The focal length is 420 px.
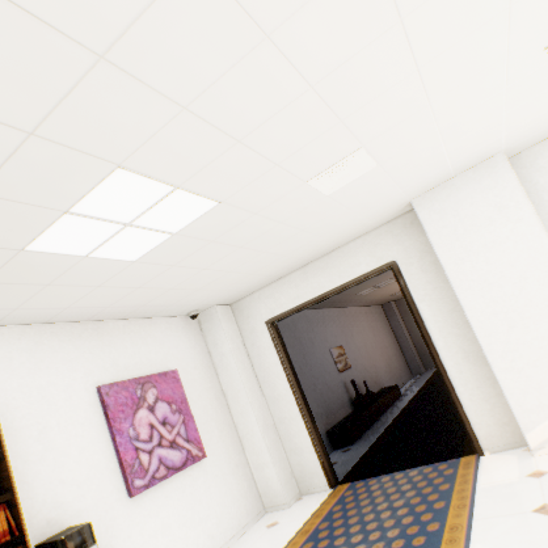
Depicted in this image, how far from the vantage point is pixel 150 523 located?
4.06m

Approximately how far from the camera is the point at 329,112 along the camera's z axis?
8.72 feet

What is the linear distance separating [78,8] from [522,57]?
2.78 meters

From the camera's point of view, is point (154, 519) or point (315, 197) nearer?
point (315, 197)

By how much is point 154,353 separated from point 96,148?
359 centimetres

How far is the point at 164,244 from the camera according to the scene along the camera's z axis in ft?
11.5

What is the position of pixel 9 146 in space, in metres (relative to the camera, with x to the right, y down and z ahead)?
(-1.19, -0.56, 1.87)

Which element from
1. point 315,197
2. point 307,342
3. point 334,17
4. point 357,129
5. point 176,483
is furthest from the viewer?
point 307,342

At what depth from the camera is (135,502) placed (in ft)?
13.2

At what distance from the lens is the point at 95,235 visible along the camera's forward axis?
9.50ft

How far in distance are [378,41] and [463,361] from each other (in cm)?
393

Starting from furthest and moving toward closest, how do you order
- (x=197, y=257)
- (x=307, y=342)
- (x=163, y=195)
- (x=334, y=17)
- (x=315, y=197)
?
(x=307, y=342) > (x=197, y=257) > (x=315, y=197) > (x=163, y=195) > (x=334, y=17)

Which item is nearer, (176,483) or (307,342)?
(176,483)

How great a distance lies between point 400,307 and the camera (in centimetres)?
1738

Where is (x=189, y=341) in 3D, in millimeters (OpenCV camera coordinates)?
(-1234, 994, 5939)

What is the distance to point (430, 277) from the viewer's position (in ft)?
17.2

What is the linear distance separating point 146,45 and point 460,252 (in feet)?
13.2

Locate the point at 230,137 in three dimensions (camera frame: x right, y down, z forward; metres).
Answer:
(-0.26, -0.78, 2.48)

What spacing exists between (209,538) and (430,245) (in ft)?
14.3

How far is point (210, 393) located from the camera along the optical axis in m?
5.79

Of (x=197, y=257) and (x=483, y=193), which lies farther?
(x=483, y=193)

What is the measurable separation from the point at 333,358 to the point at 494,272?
6.11 m

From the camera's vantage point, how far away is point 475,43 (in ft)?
8.57
